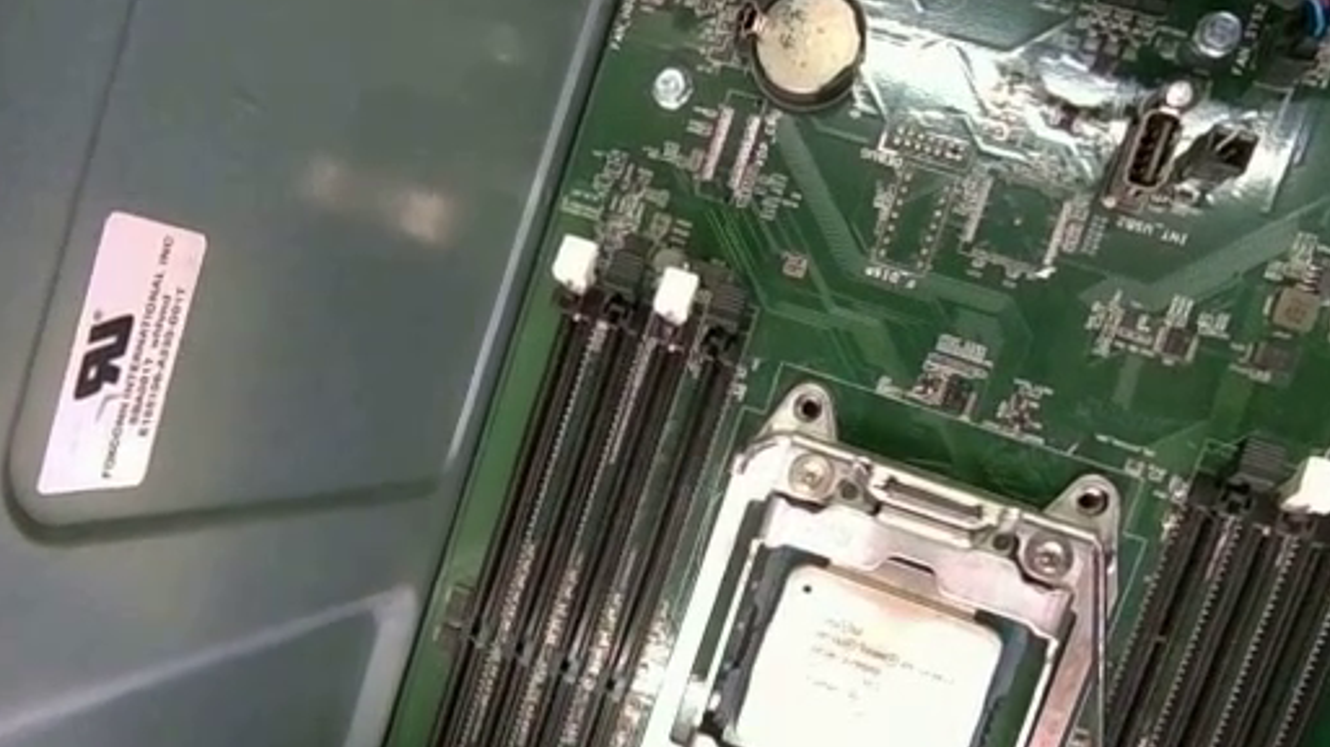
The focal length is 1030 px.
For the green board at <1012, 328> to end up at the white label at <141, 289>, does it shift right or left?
left
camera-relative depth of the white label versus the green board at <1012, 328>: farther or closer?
closer
